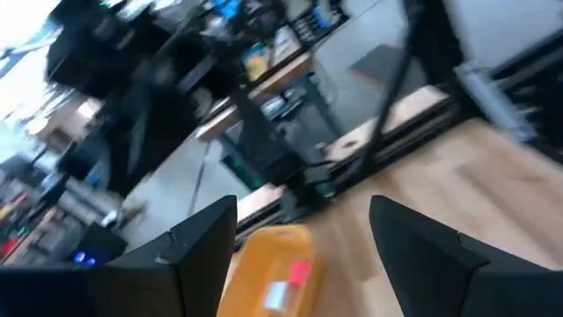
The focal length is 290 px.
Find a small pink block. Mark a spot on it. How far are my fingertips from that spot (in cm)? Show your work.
Where the fingertips would meet: at (310, 211), depth ≈ 11.0 cm
Small pink block: at (300, 269), depth ≈ 50.2 cm
Ahead = object depth - fingertip depth = 50.2 - 11.0 = 39.2 cm
Right of the fingertips ≈ 1.9 cm
Down from the fingertips ≈ 17.1 cm
Total distance = sqrt(ahead^2 + right^2 + down^2) = sqrt(39.2^2 + 1.9^2 + 17.1^2) = 42.8 cm
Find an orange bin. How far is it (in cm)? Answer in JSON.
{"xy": [278, 246], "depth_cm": 56.2}
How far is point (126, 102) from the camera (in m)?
0.250
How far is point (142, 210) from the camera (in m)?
3.811
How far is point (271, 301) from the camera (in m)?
0.493
